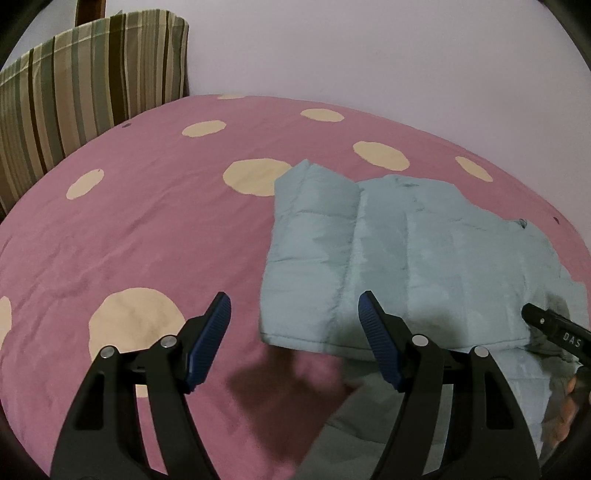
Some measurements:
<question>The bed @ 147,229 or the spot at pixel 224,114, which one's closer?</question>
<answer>bed @ 147,229</answer>
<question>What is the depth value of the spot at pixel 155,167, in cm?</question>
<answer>31.6</answer>
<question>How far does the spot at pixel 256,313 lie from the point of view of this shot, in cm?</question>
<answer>16.3</answer>
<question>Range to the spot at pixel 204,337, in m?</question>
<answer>0.078</answer>
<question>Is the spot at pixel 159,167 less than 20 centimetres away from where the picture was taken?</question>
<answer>no</answer>
